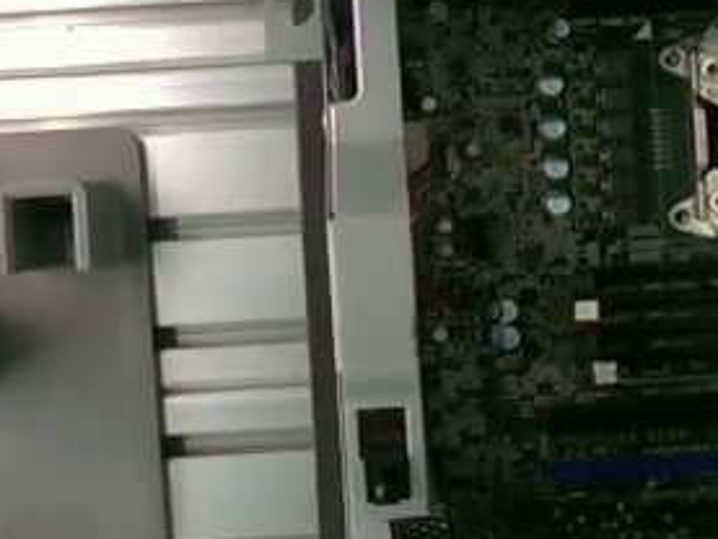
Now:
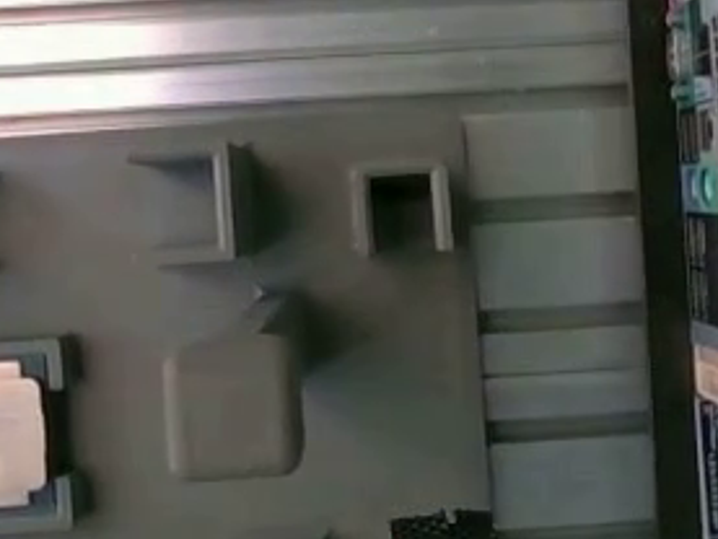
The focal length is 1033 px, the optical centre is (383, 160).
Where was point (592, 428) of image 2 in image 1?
[269, 443]
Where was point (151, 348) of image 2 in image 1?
out of view
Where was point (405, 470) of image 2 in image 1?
[79, 483]
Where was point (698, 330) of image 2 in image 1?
hidden
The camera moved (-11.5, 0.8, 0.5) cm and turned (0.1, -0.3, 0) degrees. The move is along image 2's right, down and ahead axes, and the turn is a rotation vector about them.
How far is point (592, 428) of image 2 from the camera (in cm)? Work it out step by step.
In image 1: (269, 443)
Lens distortion: small
Corrected for the turn = (269, 443) rotated by (-0.1, 0.3, 0) degrees = (274, 445)
Shift in x = 274 - 592 = -318 px
Pixels from centre = 274 - 383 = -109 px
Depth = (focal length · move right - pixels from centre · move ahead) / shift = (1033 · (-11.5) - (-109) · 0.5) / (-318) = (-11879.5 - (-54.5)) / (-318) = -11825 / (-318) = 37.2 cm
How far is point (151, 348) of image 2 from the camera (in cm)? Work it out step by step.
In image 1: out of view, so can't triangulate
Depth by eye ≈ 36.3 cm
